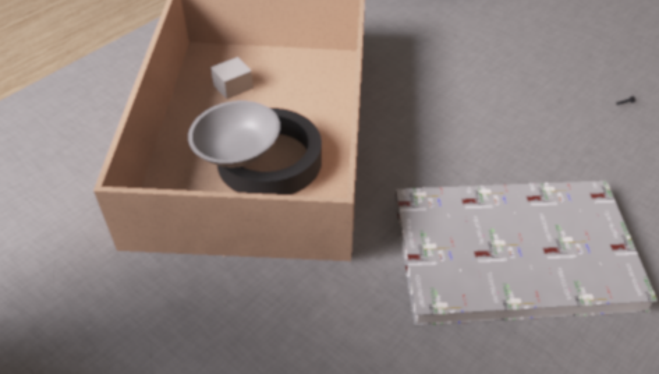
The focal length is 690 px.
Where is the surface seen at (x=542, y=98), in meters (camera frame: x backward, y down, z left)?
(-0.740, -0.095, -0.231)

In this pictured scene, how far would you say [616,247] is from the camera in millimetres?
578

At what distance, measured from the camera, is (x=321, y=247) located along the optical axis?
0.580m

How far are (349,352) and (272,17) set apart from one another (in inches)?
15.72

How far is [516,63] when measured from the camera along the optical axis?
0.782 meters

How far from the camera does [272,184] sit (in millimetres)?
623

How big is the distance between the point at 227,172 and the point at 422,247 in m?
0.189

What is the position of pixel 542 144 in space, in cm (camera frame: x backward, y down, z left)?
(-69.0, -4.3, -21.6)

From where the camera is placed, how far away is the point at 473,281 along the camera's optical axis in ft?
1.822

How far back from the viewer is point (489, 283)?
55.3 cm

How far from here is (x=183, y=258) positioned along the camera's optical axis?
1.950 ft

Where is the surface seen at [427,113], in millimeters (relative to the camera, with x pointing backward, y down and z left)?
(-722, -76, -102)

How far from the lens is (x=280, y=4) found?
75.6cm

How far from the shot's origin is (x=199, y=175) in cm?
65.8
